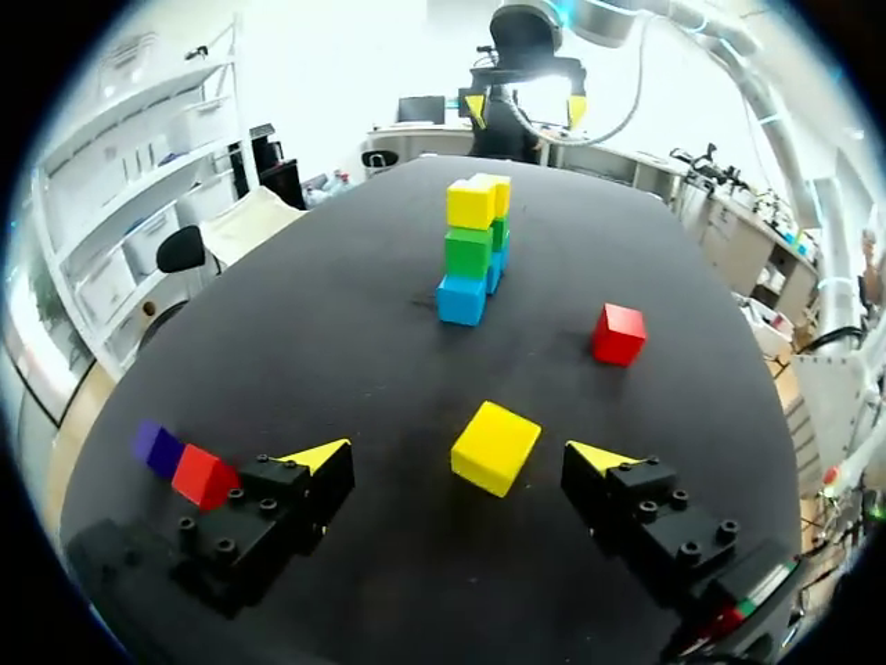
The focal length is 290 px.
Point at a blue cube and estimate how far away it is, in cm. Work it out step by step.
Location: (460, 297)
Endpoints: (437, 298), (483, 304)
Span in pixels = sqrt((483 - 437)**2 + (304 - 298)**2) = 46 px
Real span ~ 3.4 cm
Distance from the camera = focal length * real span / span in pixels = 290 * 3.4 / 46 = 21.4 cm
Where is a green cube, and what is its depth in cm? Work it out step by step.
Location: (468, 248)
Endpoints: (446, 253), (490, 253)
Span in pixels = 490 - 446 = 44 px
Real span ~ 3.1 cm
Distance from the camera = focal length * real span / span in pixels = 290 * 3.1 / 44 = 20.4 cm
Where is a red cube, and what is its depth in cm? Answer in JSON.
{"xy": [619, 335], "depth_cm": 17.4}
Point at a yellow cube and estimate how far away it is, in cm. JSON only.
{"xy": [493, 446], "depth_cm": 12.1}
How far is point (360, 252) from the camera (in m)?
0.304
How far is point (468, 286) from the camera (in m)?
0.203
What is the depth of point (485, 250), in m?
0.191
